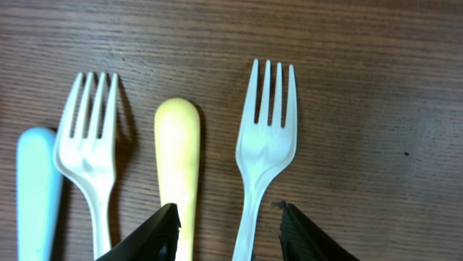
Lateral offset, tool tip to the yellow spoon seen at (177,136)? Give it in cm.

Left by 2.5 cm.

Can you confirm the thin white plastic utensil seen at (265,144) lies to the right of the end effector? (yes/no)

Yes.

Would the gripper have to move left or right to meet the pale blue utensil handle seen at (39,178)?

Left.

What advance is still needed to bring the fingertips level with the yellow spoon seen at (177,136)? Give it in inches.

1.2 in.

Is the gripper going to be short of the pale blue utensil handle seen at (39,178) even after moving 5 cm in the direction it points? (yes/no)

No.

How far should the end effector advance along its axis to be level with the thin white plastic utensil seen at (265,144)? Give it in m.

0.031 m.

